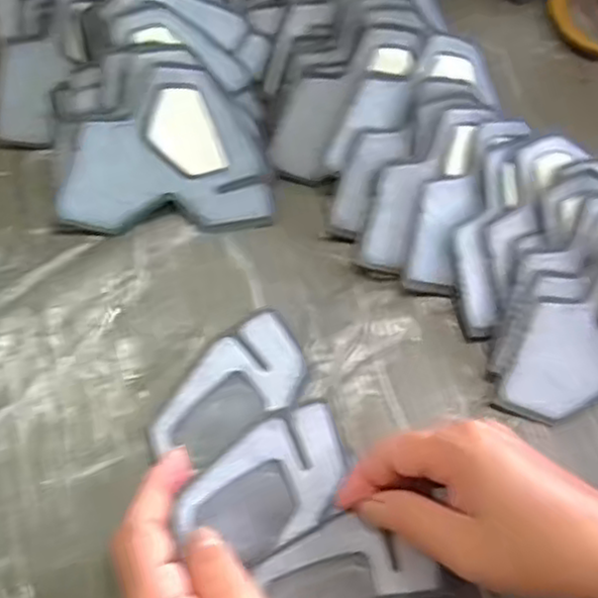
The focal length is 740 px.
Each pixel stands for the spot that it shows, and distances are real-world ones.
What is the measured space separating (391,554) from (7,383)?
22.7 cm

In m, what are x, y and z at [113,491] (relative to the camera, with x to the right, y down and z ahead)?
(-0.099, 0.102, 0.399)

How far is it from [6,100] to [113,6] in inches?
3.94

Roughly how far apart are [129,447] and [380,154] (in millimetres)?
223

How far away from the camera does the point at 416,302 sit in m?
0.443

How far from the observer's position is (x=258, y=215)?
1.481 feet

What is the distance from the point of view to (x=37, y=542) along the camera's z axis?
1.264 feet

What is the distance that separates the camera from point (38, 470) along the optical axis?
1.310 ft

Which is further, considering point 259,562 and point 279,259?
point 279,259

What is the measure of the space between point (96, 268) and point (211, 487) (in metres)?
0.159

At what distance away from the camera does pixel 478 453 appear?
1.069 ft

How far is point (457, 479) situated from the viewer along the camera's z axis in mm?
335

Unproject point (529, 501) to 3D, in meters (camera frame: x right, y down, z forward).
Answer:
(0.097, 0.085, 0.318)

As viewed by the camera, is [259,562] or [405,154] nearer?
[259,562]

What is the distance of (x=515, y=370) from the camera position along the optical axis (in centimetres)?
41.7

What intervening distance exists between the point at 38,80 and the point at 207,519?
28.9cm

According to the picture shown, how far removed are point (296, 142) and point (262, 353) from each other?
0.133m

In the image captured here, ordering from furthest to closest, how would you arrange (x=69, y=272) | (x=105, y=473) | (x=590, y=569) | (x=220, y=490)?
1. (x=69, y=272)
2. (x=105, y=473)
3. (x=220, y=490)
4. (x=590, y=569)

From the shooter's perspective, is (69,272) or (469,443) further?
(69,272)

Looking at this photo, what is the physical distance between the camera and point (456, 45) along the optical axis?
0.447 metres

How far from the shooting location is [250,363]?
0.425 m

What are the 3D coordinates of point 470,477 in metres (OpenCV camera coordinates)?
(0.075, 0.078, 0.330)

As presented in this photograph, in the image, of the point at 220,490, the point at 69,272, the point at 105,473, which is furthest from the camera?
the point at 69,272
